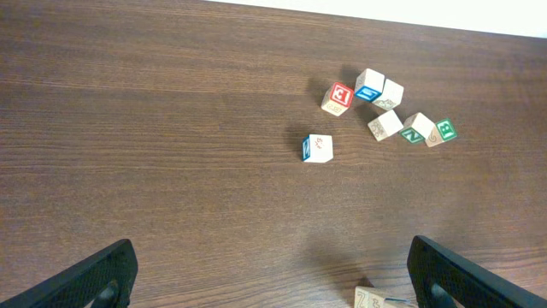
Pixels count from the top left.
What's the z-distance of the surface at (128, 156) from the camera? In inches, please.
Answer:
The surface at (128, 156) sits about 12.9 inches away.
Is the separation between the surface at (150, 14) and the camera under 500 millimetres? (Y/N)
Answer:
Y.
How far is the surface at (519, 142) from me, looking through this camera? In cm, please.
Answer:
Its depth is about 48.9 centimetres.
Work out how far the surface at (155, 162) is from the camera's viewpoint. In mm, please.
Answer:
Its depth is about 333 millimetres.
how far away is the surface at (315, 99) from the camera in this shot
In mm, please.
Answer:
I'd estimate 409 millimetres.
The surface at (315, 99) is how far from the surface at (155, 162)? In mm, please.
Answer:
I get 236 millimetres.
